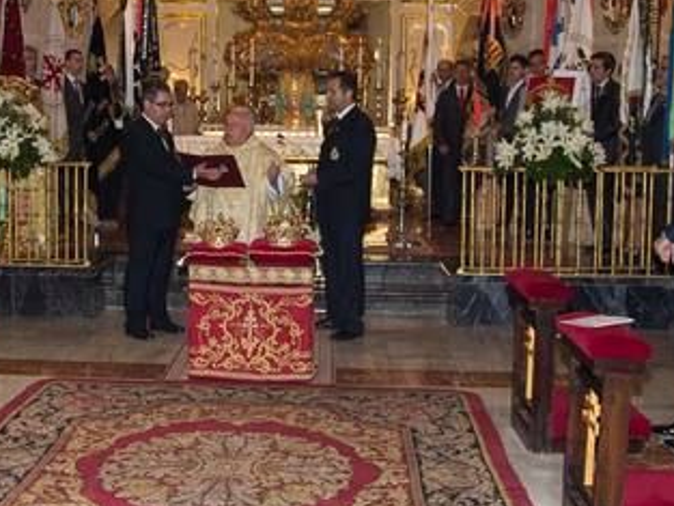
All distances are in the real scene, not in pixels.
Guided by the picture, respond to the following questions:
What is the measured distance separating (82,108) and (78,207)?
2.81 meters

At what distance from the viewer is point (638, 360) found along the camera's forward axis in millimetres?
4348

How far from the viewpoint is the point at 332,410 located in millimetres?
6587

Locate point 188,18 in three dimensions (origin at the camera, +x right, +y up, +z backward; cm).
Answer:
(-251, 395, -1759)

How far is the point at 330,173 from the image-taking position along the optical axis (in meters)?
8.74

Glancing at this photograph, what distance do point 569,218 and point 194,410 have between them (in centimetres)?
544

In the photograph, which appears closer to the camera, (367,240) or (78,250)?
(78,250)

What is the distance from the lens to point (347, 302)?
8.78 m

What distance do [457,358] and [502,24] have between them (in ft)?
23.1

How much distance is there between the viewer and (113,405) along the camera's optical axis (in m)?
6.54

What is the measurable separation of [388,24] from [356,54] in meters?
2.29

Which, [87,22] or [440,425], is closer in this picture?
[440,425]

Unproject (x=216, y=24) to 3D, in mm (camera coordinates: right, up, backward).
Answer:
(-2039, 3847, -17655)

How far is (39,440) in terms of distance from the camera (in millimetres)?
5809

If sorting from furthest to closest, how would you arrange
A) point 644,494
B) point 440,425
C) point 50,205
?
point 50,205 > point 440,425 > point 644,494

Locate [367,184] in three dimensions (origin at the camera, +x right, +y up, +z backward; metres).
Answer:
(0.24, 0.57, -8.80)

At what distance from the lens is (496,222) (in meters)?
9.85

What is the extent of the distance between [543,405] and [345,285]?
3.14 m

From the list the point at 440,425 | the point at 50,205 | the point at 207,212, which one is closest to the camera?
the point at 440,425

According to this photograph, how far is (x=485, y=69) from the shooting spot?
44.4ft

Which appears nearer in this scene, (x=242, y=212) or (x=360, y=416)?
(x=360, y=416)

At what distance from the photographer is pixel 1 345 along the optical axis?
8198 mm

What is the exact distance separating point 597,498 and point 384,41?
46.1 ft
